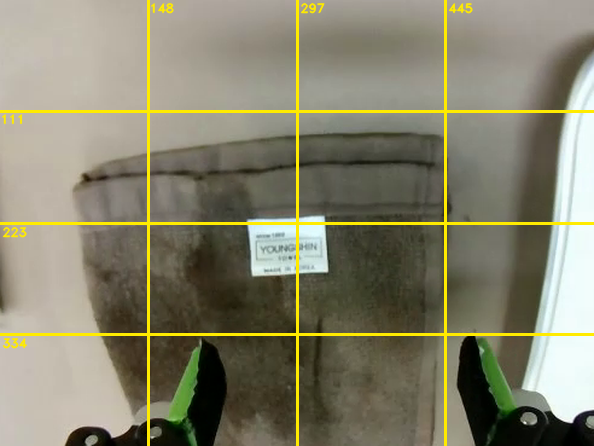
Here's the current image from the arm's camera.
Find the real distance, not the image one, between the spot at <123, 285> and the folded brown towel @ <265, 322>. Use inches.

2.6

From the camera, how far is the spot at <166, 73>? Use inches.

6.8

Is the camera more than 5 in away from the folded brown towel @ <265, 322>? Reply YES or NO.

YES

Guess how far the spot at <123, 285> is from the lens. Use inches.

7.4

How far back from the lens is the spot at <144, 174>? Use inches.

6.9

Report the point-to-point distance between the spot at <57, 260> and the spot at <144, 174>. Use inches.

3.0

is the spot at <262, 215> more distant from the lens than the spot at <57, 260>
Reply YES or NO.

NO

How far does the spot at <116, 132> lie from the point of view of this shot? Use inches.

7.2

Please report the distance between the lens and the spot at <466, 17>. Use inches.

6.0

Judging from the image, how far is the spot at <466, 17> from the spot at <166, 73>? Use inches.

4.9

